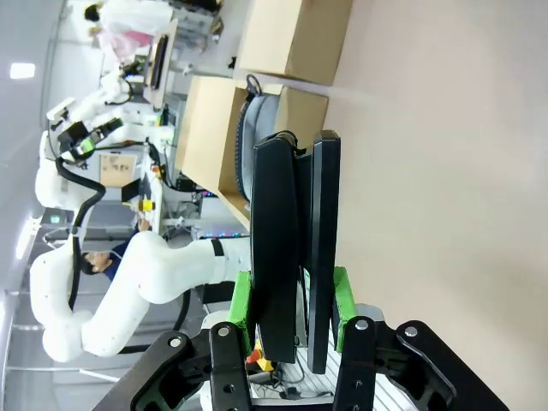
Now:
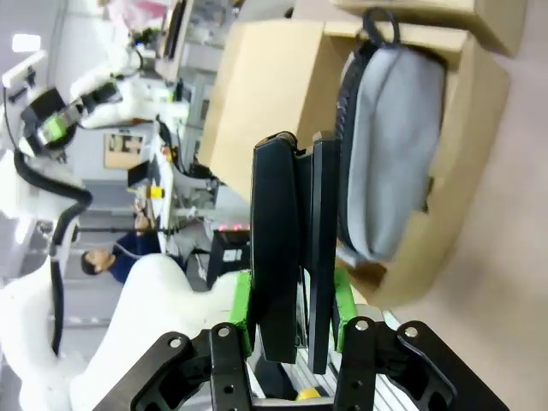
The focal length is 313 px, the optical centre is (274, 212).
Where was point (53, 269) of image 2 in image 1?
[74, 242]
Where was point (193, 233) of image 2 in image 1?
[182, 242]
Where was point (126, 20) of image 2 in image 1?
[115, 48]
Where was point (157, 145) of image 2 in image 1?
[147, 165]
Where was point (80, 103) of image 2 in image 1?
[99, 130]
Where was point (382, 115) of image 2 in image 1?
[258, 130]
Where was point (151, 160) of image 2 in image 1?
[142, 178]
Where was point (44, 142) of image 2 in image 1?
[80, 153]
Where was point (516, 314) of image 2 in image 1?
[337, 230]
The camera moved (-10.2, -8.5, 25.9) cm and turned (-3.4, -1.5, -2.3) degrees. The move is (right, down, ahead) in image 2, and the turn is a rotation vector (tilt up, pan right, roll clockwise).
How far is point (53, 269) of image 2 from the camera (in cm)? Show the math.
Same point in image 1: (74, 242)
Lens distortion: too large to triangulate
Estimated depth ≈ 47.6 cm
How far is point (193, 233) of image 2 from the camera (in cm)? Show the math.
Same point in image 1: (182, 242)
Lens distortion: small
Corrected for the turn = (182, 242) rotated by (3.4, 1.5, 2.3) degrees = (190, 220)
Disparity in y = 220 - 233 = -13 px
Pixels from centre = 220 - 212 = 8 px
Depth = (focal length * move down - pixels from centre * move ahead) / disparity = (313 * (-8.5) - 8 * 25.9) / (-13) = (-2660.5 - 207.2) / (-13) = -2867.7 / (-13) = 220.6 cm
